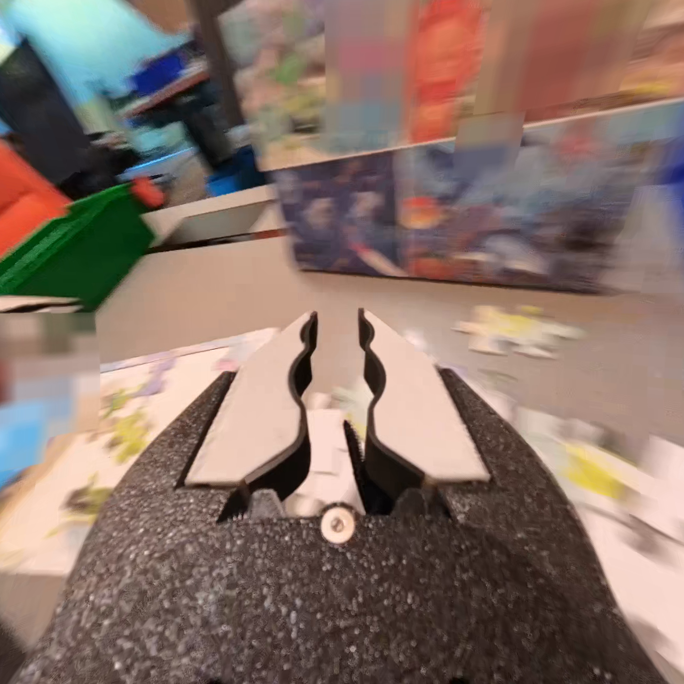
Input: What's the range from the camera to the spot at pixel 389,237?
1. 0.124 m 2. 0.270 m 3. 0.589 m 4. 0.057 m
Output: 2
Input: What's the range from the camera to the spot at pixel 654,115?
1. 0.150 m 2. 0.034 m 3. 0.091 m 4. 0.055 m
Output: 1
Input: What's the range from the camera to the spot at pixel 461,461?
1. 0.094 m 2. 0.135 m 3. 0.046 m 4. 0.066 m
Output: 4
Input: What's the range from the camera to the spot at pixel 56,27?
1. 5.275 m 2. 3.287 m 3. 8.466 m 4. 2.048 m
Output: 2
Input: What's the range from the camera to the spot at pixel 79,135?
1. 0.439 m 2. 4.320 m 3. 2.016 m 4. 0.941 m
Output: 4
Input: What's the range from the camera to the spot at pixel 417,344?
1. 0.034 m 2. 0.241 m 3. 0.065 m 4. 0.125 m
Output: 2
